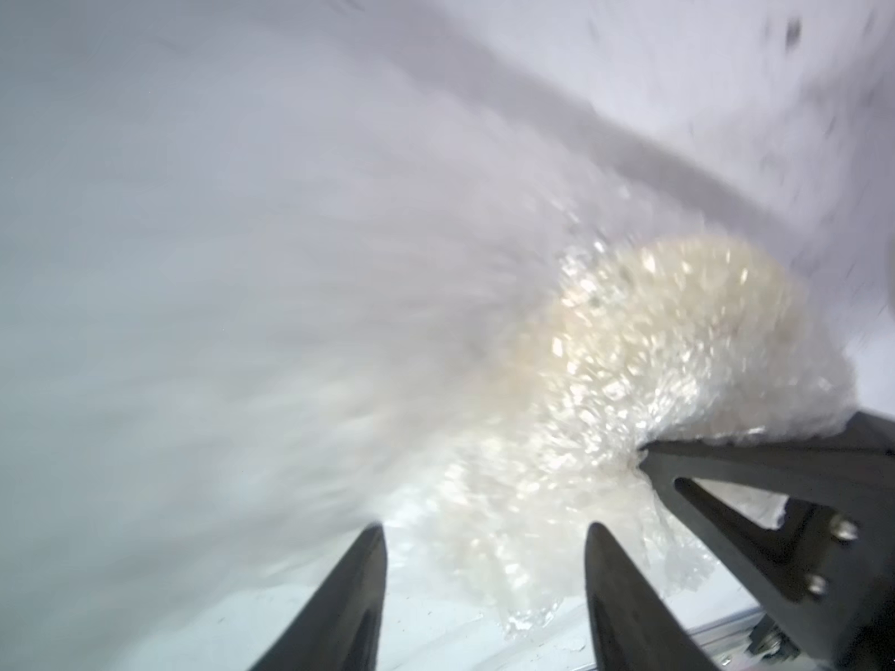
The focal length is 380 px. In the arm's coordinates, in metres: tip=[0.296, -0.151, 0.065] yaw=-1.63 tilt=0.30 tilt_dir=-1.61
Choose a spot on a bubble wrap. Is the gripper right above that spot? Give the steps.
Bubble wrap: at (649, 378)
Going straight down, the gripper lands at: (454, 421)
Offset right in the image ≈ 0.067 m
Offset up in the image ≈ 0.014 m
Image right, in the arm's axes = (cos(yaw), sin(yaw)) = (cos(-1.63), sin(-1.63)) = (-0.059, -0.998)
Image up, in the arm's axes = (-sin(yaw), cos(yaw)) = (0.998, -0.059)
Move = offset right * image right + offset up * image up = 0.067 * (-0.059, -0.998) + 0.014 * (0.998, -0.059) = (0.010, -0.068) m
Target = tip + move = (0.296, -0.151) + (0.010, -0.068) = (0.306, -0.219) m
Length of the move = sqrt(0.010^2 + (-0.068)^2) = 0.069 m
Lined up (within 0.02 m)? 0.069 >= 0.02, so no
